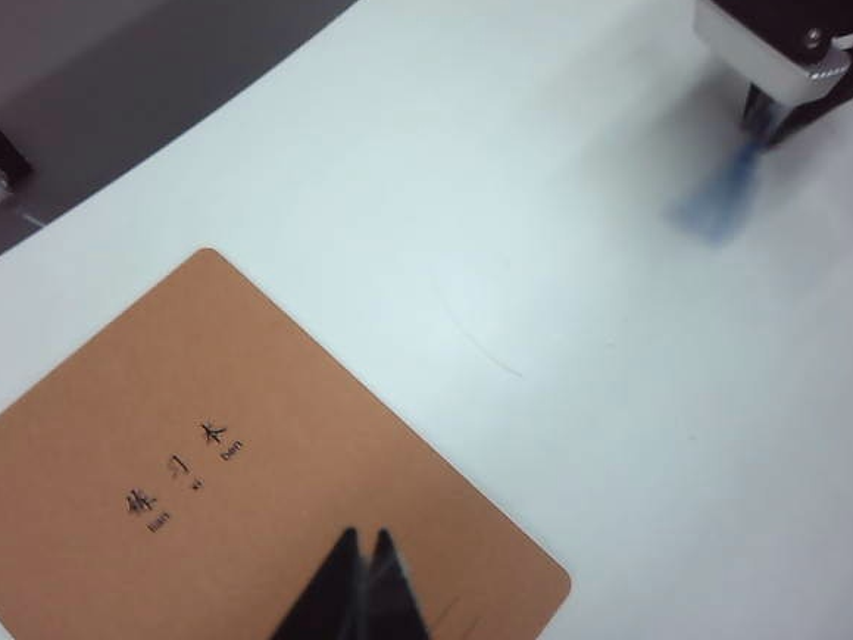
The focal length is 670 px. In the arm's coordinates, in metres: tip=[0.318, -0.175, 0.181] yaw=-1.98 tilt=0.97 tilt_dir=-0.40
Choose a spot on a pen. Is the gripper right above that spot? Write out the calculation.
Pen: pixel (718, 199)
Where the gripper would land: (413, 601)
Gap right in the image ~ 0.174 m
Gap up in the image ~ 0.219 m
Image right, in the arm's axes = (cos(yaw), sin(yaw)) = (cos(-1.98), sin(-1.98)) = (-0.398, -0.917)
Image up, in the arm's axes = (-sin(yaw), cos(yaw)) = (0.917, -0.398)
Move = gap right * image right + gap up * image up = 0.174 * (-0.398, -0.917) + 0.219 * (0.917, -0.398) = (0.132, -0.247) m
Target = tip + move = (0.318, -0.175) + (0.132, -0.247) = (0.450, -0.422) m
Length of the move = sqrt(0.132**2 + (-0.247)**2) = 0.280 m
Lined up (within 0.02 m)? 0.280 >= 0.02, so no
